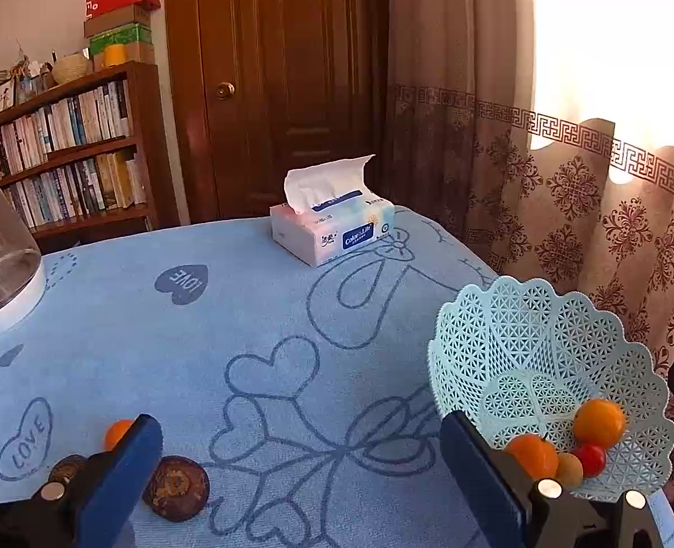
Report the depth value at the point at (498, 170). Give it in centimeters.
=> 91.7 centimeters.
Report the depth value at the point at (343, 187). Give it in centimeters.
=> 42.0 centimeters.
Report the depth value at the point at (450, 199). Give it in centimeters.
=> 101.1 centimeters.
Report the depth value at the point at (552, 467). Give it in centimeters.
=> 15.9 centimeters.
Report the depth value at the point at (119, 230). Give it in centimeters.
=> 111.9 centimeters.
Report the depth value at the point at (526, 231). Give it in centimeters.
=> 71.7 centimeters.
